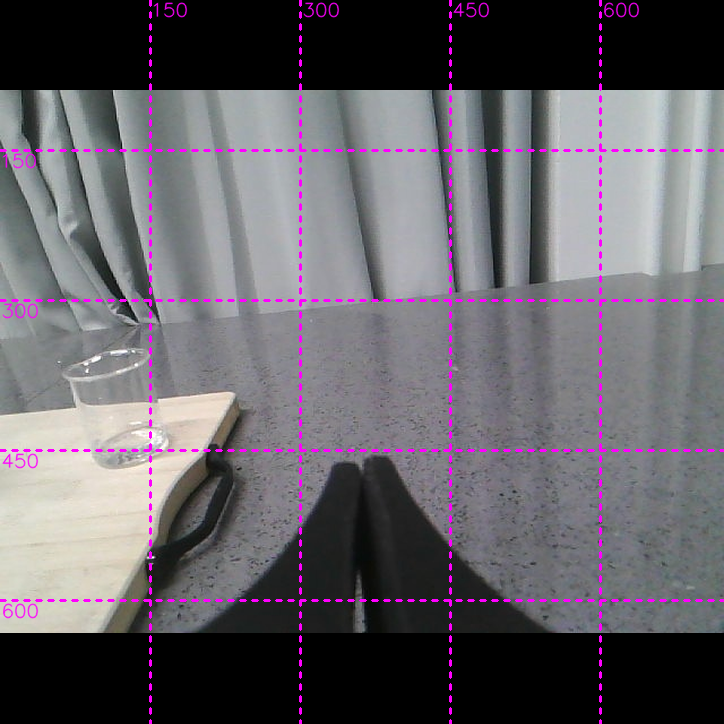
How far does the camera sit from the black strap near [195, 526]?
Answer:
30.2 cm
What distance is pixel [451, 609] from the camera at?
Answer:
6.5 cm
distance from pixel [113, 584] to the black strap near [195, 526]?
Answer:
6.8 cm
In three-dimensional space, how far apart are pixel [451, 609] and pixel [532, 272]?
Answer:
73.3 cm
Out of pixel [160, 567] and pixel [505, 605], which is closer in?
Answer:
pixel [505, 605]
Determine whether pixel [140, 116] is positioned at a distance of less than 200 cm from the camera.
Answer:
yes
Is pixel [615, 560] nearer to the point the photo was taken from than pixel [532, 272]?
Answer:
yes
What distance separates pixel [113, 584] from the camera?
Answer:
23.6 cm
